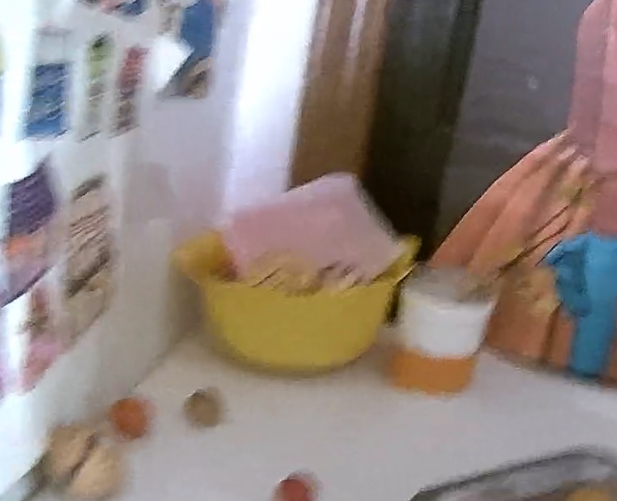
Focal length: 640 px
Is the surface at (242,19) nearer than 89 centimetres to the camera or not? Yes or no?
Yes
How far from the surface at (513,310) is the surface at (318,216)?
It's about 44.1 centimetres.
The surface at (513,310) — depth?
89.2 centimetres or so.
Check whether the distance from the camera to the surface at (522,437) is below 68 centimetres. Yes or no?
Yes
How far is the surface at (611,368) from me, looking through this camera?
Close to 87.7 centimetres.
